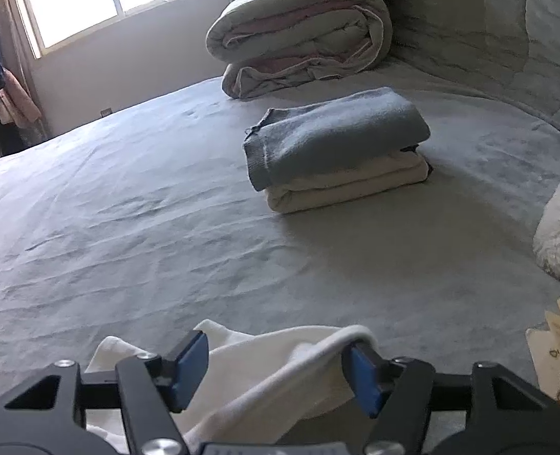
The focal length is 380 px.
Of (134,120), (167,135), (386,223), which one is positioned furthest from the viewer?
(134,120)

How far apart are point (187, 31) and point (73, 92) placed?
0.86m

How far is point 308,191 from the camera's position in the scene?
0.41 m

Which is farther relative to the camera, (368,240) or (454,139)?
(454,139)

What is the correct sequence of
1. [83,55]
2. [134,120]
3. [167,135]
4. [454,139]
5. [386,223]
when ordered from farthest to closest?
[83,55] → [134,120] → [167,135] → [454,139] → [386,223]

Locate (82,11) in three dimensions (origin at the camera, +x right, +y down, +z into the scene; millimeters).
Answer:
(-1318, -1482, 2029)

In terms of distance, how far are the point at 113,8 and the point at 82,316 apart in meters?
2.47

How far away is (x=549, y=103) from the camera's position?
428mm

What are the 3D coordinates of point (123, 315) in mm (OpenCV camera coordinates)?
(-153, 84, 344)

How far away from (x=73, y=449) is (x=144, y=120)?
3.800 feet

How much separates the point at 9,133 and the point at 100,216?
2274 millimetres

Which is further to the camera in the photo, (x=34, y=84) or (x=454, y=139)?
(x=34, y=84)

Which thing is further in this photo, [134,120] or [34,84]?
[34,84]

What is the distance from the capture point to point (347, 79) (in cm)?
87.0

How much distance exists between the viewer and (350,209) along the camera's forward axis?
0.40 m

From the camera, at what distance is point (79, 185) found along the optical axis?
0.73 metres

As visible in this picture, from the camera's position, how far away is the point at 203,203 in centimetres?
49.8

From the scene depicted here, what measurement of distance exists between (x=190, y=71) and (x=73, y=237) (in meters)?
2.04

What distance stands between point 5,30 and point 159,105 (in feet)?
5.85

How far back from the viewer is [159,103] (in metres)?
1.26

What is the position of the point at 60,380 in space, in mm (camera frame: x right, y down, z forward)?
(-53, 36, 75)

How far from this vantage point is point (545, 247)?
258mm

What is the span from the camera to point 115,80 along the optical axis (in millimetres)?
2218
